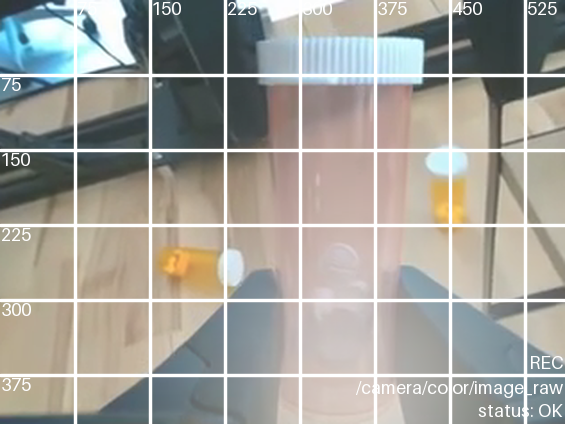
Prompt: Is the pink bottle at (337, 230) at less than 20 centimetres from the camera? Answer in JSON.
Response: {"result": true}

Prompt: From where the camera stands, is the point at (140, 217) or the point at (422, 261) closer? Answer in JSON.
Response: {"result": "point at (422, 261)"}

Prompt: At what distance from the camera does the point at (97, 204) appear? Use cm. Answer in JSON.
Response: {"result_cm": 52.0}

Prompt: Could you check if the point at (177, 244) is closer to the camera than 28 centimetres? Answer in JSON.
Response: {"result": false}

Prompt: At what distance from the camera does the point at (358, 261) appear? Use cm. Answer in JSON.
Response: {"result_cm": 9.6}

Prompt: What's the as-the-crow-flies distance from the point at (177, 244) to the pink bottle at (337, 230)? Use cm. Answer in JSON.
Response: {"result_cm": 38.5}

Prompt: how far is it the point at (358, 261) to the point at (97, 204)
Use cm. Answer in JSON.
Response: {"result_cm": 46.0}

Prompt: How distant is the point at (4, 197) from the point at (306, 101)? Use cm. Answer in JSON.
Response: {"result_cm": 52.5}

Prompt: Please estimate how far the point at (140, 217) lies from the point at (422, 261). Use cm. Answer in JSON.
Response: {"result_cm": 24.1}

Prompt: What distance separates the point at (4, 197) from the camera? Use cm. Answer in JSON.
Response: {"result_cm": 54.2}

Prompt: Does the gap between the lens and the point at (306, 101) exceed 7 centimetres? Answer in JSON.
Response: {"result": true}

